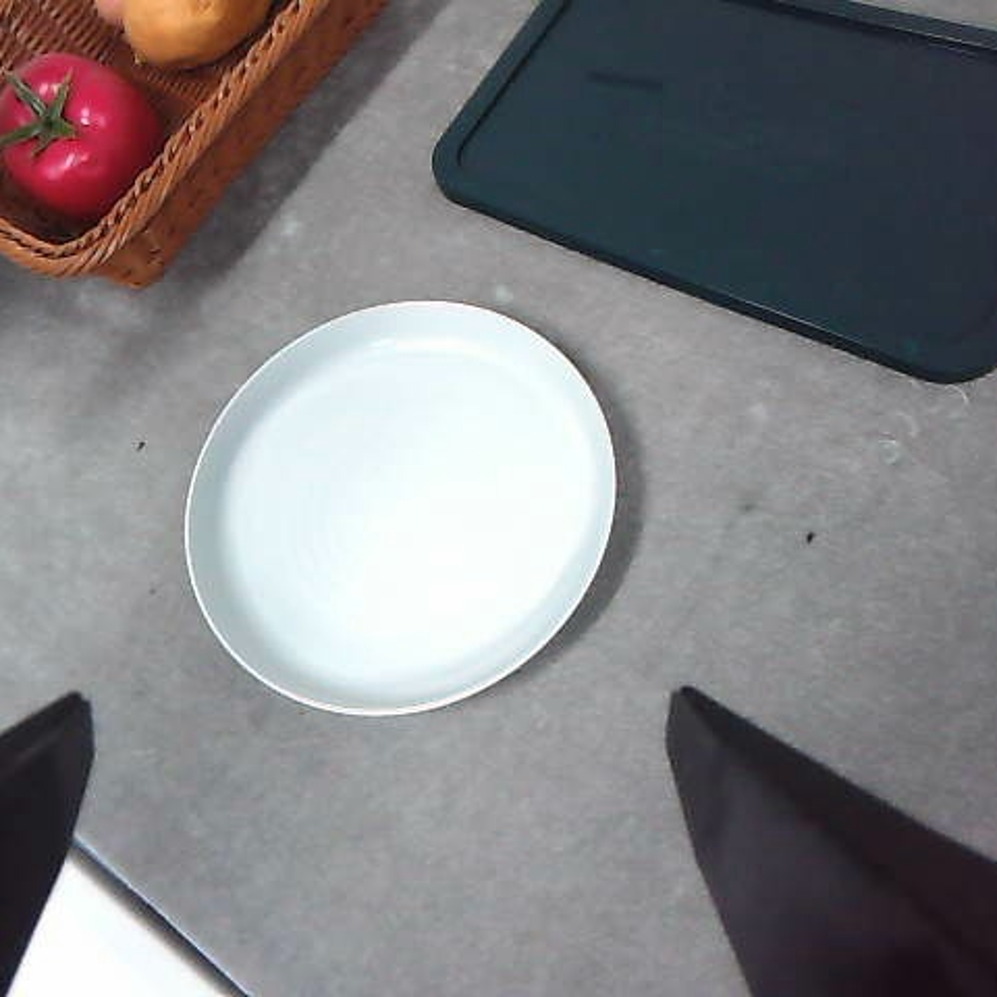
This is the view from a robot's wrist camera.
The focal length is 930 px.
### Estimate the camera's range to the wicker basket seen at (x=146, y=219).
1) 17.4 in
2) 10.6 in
1)

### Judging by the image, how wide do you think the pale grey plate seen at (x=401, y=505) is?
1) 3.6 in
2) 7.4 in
2)

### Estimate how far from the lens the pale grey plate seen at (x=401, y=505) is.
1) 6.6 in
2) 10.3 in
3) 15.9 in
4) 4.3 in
3)

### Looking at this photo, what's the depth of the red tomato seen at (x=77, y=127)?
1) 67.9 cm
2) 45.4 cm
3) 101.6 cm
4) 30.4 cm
2)

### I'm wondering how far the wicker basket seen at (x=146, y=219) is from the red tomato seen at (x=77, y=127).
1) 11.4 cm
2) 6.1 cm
2)

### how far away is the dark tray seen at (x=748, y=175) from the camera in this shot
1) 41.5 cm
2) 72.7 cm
1)

